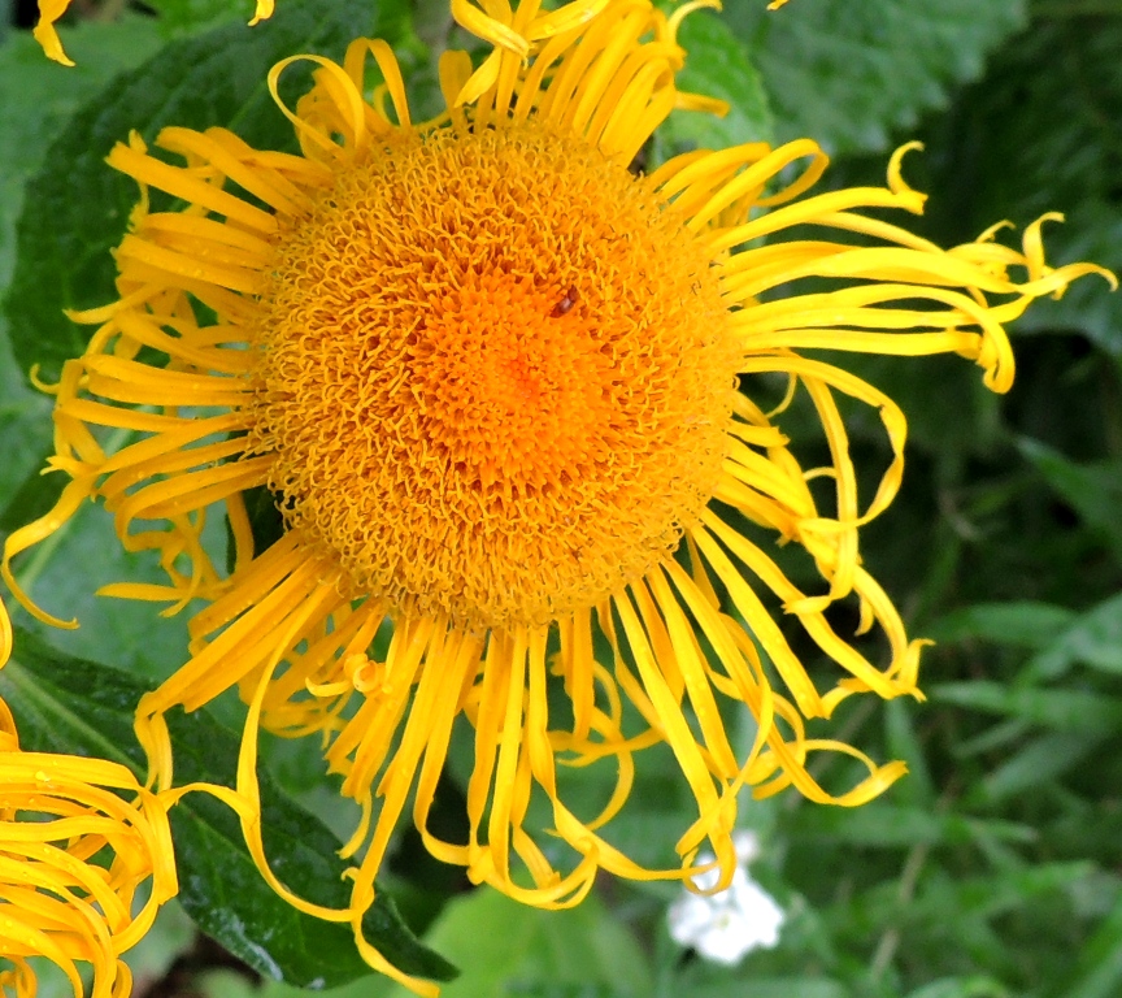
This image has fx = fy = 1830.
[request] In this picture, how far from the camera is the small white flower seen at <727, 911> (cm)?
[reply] Approx. 21.6 centimetres.
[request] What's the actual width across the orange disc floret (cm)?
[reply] Approx. 4.0 centimetres.
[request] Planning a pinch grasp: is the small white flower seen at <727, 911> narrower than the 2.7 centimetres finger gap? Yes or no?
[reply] Yes.
